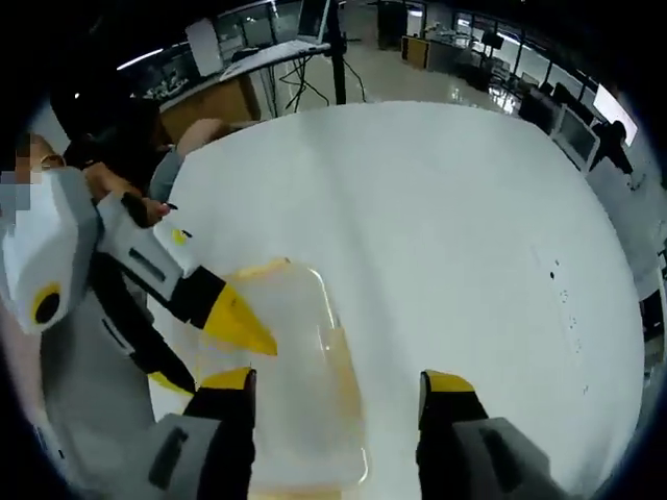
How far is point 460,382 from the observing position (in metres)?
0.080

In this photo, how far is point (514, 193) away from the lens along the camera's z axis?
272mm

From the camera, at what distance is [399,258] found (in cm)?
23.6

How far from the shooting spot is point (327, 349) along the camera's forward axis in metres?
0.201

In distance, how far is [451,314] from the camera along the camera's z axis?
20.4 cm

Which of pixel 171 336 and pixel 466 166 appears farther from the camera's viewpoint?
pixel 466 166

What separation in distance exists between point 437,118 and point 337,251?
41.9 centimetres

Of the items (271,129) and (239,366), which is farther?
(271,129)

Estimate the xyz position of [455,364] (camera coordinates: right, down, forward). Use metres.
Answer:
(0.121, 0.098, 0.181)

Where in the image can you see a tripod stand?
(336, 47)

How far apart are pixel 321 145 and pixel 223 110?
56.53 inches

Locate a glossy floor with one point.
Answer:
(401, 73)

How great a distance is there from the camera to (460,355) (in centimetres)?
18.4

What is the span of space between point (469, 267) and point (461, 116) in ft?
1.476

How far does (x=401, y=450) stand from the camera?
0.148m

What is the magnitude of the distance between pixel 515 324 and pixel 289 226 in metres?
0.304

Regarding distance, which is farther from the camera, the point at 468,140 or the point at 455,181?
the point at 468,140

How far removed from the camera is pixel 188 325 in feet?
0.716

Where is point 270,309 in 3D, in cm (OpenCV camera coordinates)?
(-6.8, 4.5, 22.2)
